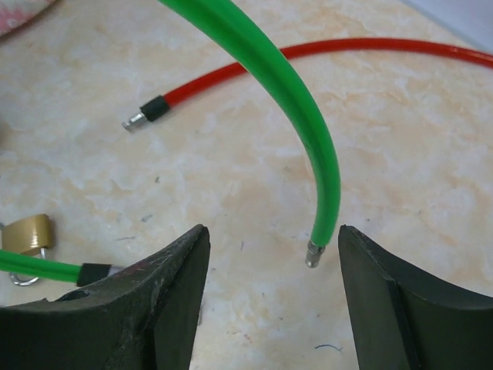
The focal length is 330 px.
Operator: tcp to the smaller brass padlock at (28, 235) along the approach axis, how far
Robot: About 7.0 cm.
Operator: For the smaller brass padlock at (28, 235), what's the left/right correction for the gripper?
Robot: Something like 21.5 cm left.
